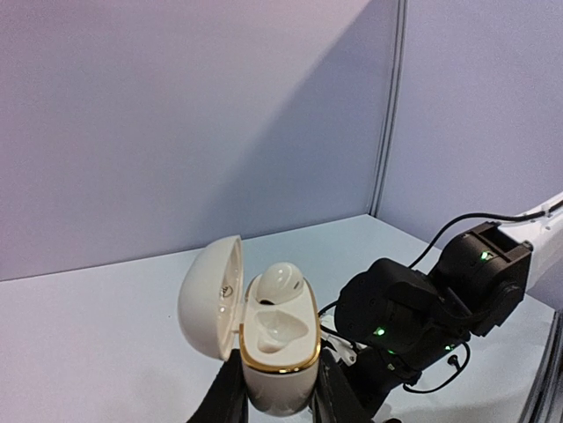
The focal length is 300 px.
Looking at the picture, what's the actual width of the earbud at <280, 284> in centimeters? 1.4 cm
So how far away from us is the earbud at <280, 284> in this picture in centimeters? 9.2 cm
Report the depth value at the white charging case at <278, 335>. In centimeters, please. 7.8 cm
